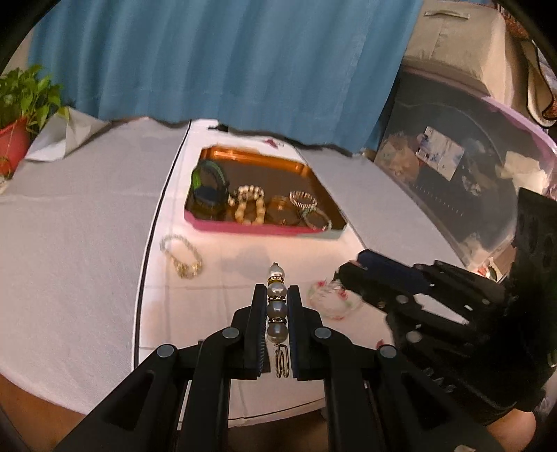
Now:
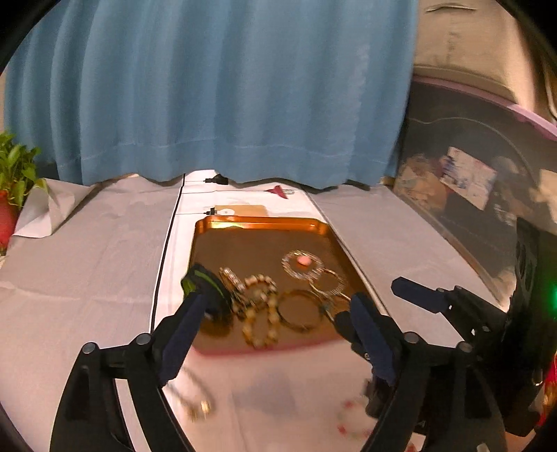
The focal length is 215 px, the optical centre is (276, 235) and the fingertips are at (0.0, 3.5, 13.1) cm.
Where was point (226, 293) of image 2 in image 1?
[226, 182]
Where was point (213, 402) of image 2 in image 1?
[202, 264]
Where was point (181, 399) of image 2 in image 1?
[174, 258]
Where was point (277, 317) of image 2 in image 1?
[263, 211]
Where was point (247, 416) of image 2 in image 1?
[231, 279]
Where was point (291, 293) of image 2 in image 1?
[275, 202]
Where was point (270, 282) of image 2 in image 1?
[259, 191]
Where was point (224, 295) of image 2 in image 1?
[224, 183]
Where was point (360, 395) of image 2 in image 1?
[331, 282]
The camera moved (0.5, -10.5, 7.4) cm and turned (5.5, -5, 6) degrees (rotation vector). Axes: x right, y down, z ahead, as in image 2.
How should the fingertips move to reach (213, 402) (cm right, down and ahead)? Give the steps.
In image 1: (202, 264)
Lens distortion: too large to triangulate
Depth by eye ≈ 15.9 cm
Right of the camera ≈ -6.3 cm
Down from the camera ≈ 16.6 cm
From the fingertips = (right, down, depth) - fingertips = (-6.3, 16.6, 15.9) - (0.0, 3.5, 13.1) = (-6.3, 13.1, 2.8) cm
Is that point where the fingertips would close? no
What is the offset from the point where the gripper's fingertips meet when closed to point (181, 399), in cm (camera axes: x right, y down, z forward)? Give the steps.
In image 1: (174, 258)
Lens distortion: too large to triangulate
Depth by eye ≈ 15.2 cm
Right of the camera ≈ -9.6 cm
Down from the camera ≈ 16.5 cm
From the fingertips = (right, down, depth) - fingertips = (-9.6, 16.5, 15.2) - (0.0, 3.5, 13.1) = (-9.6, 13.0, 2.1) cm
Is that point where the fingertips would close? no
